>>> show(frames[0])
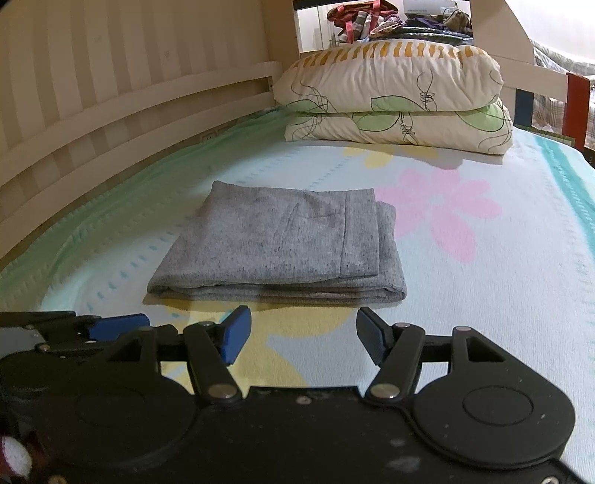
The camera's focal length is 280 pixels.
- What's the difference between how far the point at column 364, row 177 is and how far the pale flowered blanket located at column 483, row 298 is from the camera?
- 11.8 inches
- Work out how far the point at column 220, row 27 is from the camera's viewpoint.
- 34.7 inches
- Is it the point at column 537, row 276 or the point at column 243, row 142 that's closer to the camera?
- The point at column 537, row 276
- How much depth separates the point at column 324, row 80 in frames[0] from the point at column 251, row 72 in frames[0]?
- 15.4 inches
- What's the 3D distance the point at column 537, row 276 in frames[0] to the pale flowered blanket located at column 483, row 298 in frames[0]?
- 5.0 inches
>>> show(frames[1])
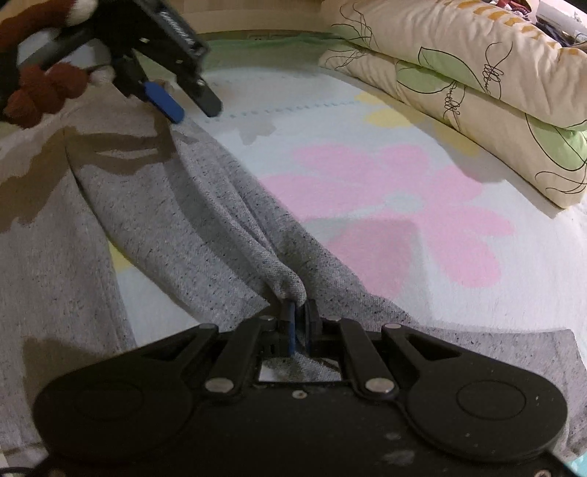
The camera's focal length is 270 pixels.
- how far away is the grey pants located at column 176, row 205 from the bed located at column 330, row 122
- 10.0 inches
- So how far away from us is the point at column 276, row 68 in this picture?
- 20.3 inches
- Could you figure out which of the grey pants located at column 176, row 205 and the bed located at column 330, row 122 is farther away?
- The bed
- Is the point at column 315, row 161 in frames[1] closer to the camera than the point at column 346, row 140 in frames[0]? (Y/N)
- Y
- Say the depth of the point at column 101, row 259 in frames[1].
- 6.2 inches
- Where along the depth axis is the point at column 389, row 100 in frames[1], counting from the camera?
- 16.7 inches
